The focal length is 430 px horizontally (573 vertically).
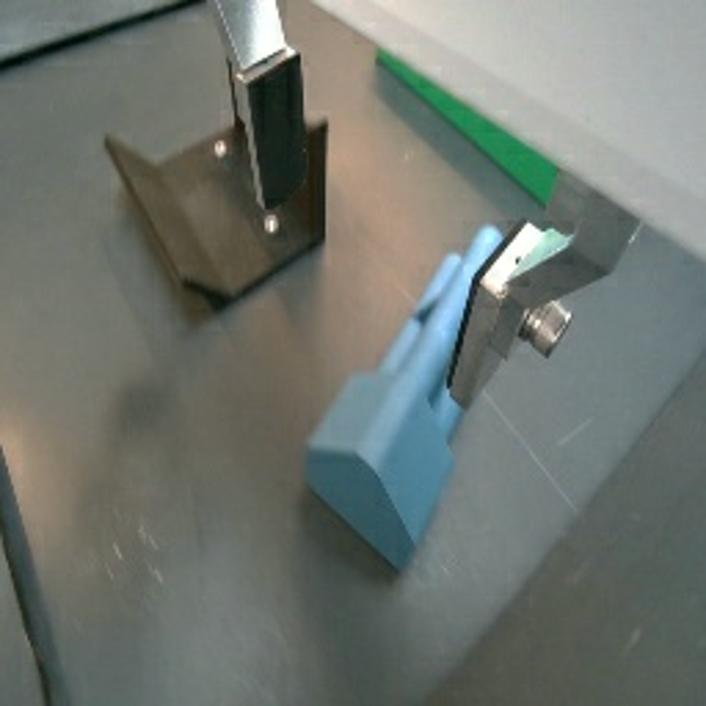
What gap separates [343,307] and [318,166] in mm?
70

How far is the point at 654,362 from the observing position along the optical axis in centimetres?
28.6

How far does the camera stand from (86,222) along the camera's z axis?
1.024 feet

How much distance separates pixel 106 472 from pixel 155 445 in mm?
27

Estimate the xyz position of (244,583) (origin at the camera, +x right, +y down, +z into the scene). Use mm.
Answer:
(-51, 87, 215)

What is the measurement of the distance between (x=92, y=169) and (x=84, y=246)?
63mm

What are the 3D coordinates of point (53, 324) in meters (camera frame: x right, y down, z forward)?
(-0.187, -0.014, 0.273)

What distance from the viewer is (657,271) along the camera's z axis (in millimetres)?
321

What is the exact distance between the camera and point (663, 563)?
7.40 inches

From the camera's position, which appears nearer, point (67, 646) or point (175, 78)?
point (67, 646)

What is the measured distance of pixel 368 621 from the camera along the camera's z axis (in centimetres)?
21.0

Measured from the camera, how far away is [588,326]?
295 mm

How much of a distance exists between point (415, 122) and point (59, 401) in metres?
0.318

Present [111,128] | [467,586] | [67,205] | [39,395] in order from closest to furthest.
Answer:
[467,586] → [39,395] → [67,205] → [111,128]

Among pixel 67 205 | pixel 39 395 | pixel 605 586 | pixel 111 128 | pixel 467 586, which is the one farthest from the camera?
pixel 111 128

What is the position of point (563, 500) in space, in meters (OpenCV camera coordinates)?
(0.124, 0.063, 0.241)

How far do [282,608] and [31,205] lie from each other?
288 mm

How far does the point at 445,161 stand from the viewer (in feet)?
1.188

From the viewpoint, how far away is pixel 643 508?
0.704ft

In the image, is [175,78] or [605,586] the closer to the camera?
[605,586]

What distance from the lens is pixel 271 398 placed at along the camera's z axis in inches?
10.21

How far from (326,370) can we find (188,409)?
3.31 inches
